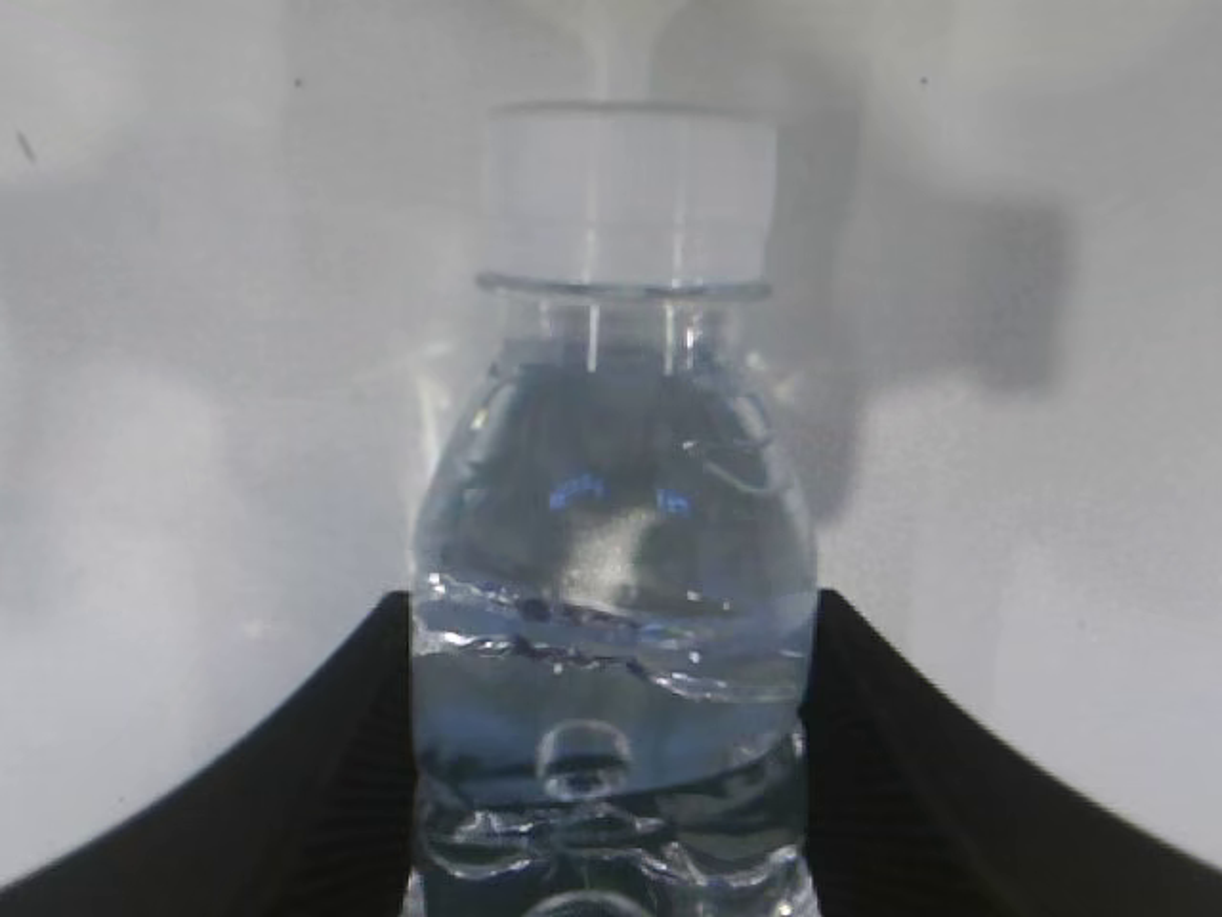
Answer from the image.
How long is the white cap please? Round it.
Around 0.04m, longest side.
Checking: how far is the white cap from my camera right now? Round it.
Roughly 0.13m from the viewpoint.
